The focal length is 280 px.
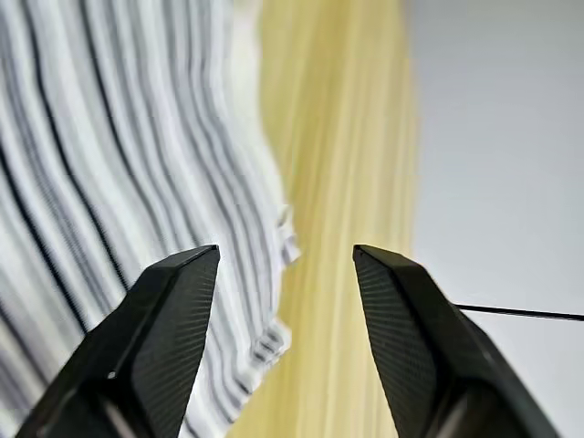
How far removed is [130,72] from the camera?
0.121 metres

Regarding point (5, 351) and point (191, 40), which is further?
point (191, 40)

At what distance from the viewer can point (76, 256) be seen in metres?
0.103

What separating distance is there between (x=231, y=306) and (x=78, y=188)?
0.319 ft

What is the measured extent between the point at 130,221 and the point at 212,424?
0.385 feet

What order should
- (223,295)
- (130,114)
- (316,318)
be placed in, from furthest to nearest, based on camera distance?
(316,318) > (223,295) > (130,114)

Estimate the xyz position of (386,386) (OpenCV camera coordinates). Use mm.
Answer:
(25, 41, 75)

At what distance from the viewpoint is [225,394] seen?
161 millimetres

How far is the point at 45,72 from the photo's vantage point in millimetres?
94

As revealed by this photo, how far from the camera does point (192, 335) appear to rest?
3.10 inches

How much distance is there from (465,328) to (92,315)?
12.4 centimetres

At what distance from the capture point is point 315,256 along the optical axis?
262mm

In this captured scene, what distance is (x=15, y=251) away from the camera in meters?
0.088

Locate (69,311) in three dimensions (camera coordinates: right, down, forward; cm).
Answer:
(-8.1, 2.8, 10.1)

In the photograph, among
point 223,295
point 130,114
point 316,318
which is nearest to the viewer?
point 130,114

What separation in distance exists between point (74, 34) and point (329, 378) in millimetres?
311

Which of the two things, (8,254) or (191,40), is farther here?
(191,40)

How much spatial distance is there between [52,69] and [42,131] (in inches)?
0.91

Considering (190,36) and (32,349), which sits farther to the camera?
(190,36)

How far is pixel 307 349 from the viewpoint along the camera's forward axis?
246 millimetres

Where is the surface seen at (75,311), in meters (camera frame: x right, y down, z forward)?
(-0.080, 0.028, 0.102)

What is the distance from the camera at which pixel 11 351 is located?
0.087m

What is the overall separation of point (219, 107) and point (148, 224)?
83 millimetres
